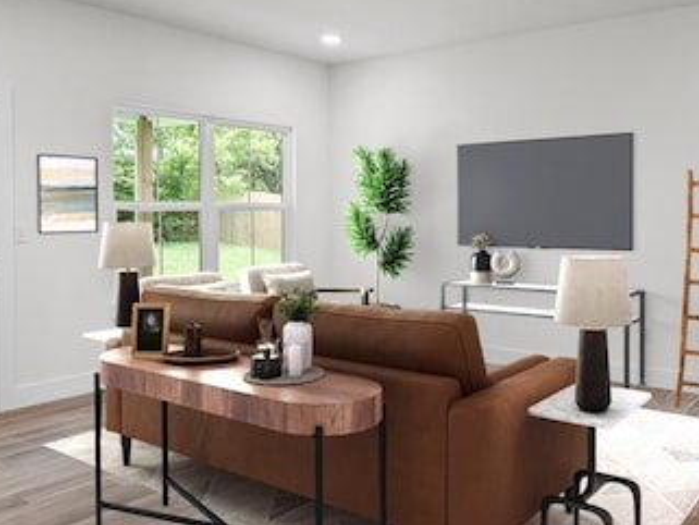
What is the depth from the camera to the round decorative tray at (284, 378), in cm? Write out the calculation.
Edges: (244, 380), (326, 374)
True span across the line of sight ≈ 27.5 cm
Apparent span = √((326 - 244)² + (380 - 374)²) = 82 px
Focal length ≈ 710 px
Depth = focal length · true span / apparent span = 710 · 27.5 / 82 = 238.1 cm
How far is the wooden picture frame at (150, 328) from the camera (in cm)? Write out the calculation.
Edges: (150, 303), (150, 355)
True span across the line of sight ≈ 20.4 cm
Apparent span = 355 - 303 = 52 px
Depth = focal length · true span / apparent span = 710 · 20.4 / 52 = 278.5 cm
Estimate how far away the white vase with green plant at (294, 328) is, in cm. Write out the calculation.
Edges: (296, 288), (296, 377)
True span across the line of sight ≈ 30.7 cm
Apparent span = 377 - 288 = 89 px
Depth = focal length · true span / apparent span = 710 · 30.7 / 89 = 244.9 cm
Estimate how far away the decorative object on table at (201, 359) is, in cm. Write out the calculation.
Edges: (159, 358), (240, 354)
True span across the line of sight ≈ 30.7 cm
Apparent span = √((240 - 159)² + (358 - 354)²) = 81 px
Depth = focal length · true span / apparent span = 710 · 30.7 / 81 = 269.1 cm
